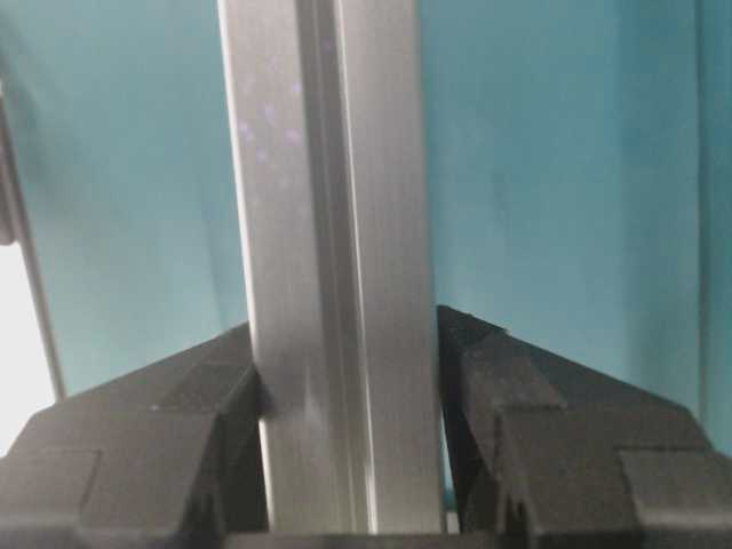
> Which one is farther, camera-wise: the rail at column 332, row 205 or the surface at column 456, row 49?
The surface at column 456, row 49.
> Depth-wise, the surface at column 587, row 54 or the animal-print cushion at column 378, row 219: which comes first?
Not in view.
